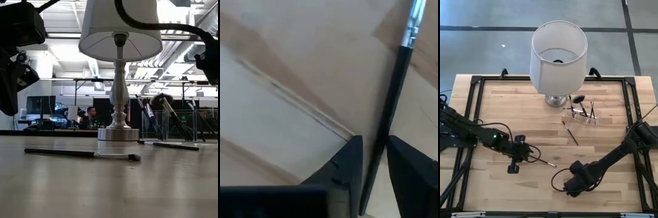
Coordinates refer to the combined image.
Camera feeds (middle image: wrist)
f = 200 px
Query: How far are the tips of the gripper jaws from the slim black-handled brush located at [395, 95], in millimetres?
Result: 31 millimetres
